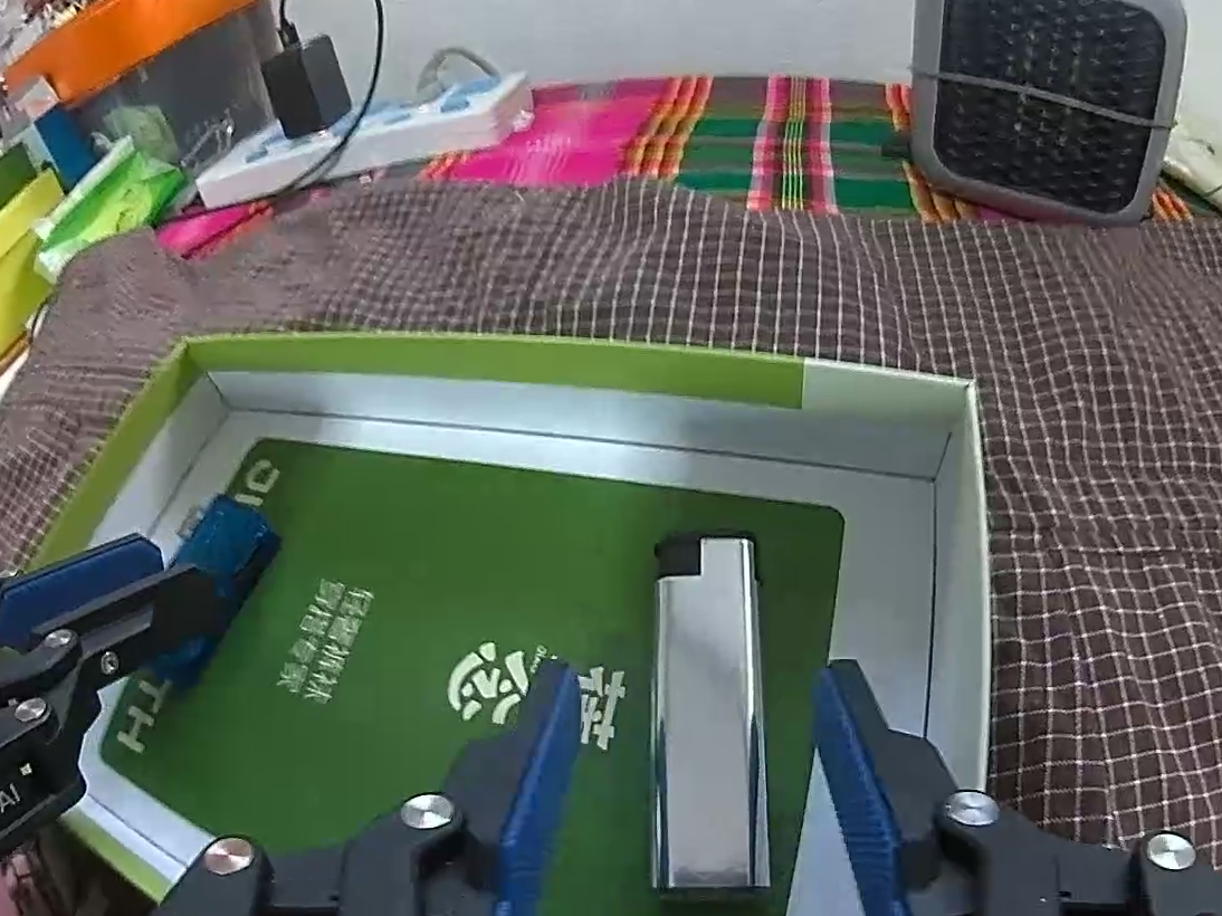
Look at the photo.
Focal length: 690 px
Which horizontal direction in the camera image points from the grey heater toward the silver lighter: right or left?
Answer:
left
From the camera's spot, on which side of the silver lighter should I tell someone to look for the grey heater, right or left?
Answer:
right
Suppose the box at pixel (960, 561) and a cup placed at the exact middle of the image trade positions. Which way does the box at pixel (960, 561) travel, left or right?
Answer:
left
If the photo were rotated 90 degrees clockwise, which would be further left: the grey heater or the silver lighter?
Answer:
the silver lighter
